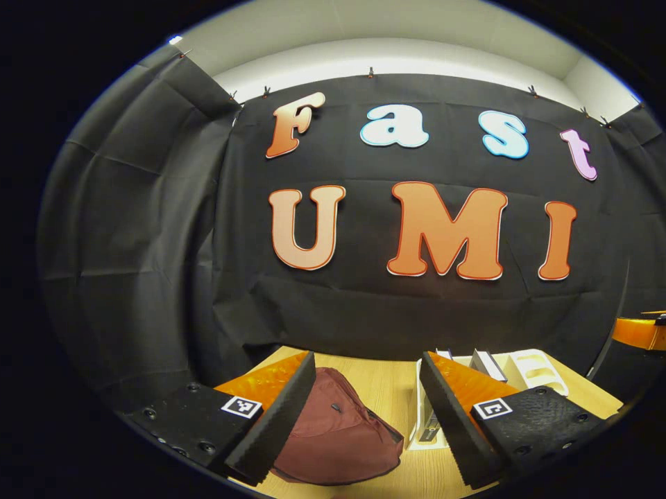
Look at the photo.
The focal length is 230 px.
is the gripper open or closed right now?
it's open, with a wide gap between the fingers.
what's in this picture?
a fisheye view of a gripper over a wooden table with a dark red bag and a white rack or holder on it, in front of a black curtain with letters spelling "fast umi".
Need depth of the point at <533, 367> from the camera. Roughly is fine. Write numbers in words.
twenty-nine centimetres
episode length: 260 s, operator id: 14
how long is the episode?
260 s
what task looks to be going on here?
not certain, maybe handling the items on the table
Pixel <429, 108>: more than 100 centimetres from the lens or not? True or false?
false
